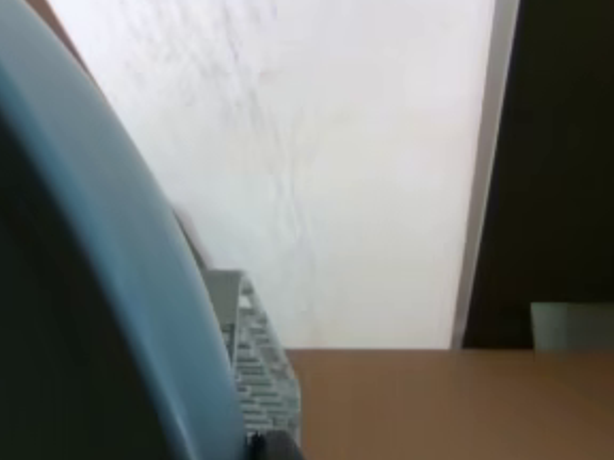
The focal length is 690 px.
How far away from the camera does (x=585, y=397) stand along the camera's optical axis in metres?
1.24

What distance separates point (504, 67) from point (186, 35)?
278 millimetres

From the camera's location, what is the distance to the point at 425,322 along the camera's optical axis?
1.16 m

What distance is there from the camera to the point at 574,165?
1717 mm

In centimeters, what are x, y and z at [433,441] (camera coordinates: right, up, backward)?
(21.2, -36.2, -121.7)

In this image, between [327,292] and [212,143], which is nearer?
[212,143]

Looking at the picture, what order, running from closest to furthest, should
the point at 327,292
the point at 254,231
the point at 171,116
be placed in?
the point at 171,116 < the point at 254,231 < the point at 327,292

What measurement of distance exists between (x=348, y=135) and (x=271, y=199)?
15.2cm

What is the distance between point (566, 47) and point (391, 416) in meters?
0.95

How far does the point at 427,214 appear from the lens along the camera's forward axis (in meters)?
0.85

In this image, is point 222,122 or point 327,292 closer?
point 222,122

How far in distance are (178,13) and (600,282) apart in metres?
1.52

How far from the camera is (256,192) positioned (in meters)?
0.81

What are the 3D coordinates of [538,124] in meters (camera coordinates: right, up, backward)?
(0.537, 0.249, -1.689)

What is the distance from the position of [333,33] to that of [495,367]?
86.1cm

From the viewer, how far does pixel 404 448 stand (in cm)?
121.5

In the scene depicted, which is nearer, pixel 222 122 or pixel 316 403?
pixel 222 122

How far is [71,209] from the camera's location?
0.06 metres

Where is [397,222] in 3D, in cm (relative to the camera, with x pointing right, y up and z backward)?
(10.8, 1.0, -86.5)

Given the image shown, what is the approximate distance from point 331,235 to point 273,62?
32.8cm

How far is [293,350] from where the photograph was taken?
1.30m

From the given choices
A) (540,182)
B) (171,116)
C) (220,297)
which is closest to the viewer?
(171,116)

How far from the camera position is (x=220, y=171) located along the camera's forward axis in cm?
76.6
